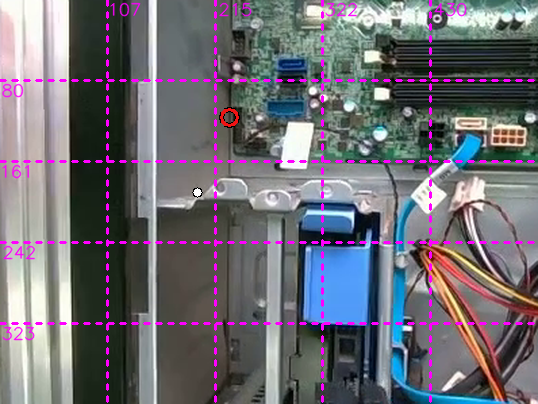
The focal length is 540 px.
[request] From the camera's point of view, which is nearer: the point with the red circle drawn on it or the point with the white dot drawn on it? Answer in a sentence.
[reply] Looking at the point with the red circle drawn on it and the point with the white dot drawn on it, the camera sits closer to the point with the white dot drawn on it.
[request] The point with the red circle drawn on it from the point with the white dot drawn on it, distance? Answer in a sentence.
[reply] In the real scene, the point with the red circle drawn on it and the point with the white dot drawn on it are separated by 0.066 metres, point to point.
